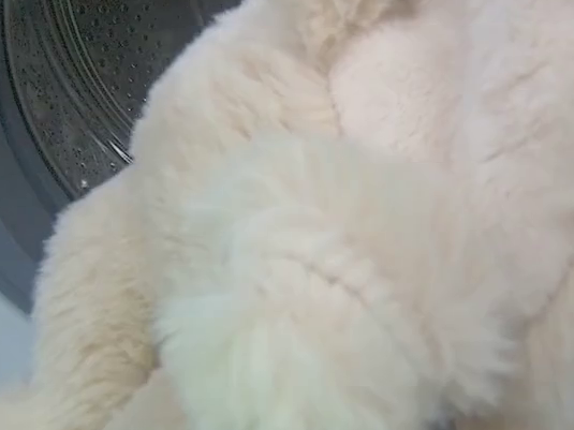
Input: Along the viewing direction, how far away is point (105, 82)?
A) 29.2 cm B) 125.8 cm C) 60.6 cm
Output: C) 60.6 cm
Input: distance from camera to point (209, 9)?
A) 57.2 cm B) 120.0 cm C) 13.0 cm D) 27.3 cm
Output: A) 57.2 cm
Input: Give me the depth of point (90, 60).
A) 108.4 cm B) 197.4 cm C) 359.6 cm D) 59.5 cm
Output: D) 59.5 cm
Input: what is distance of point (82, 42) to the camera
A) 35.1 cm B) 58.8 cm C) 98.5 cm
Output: B) 58.8 cm
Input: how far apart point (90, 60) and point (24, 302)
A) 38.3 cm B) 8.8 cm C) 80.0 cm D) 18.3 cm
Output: A) 38.3 cm
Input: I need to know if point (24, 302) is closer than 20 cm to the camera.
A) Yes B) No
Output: B) No
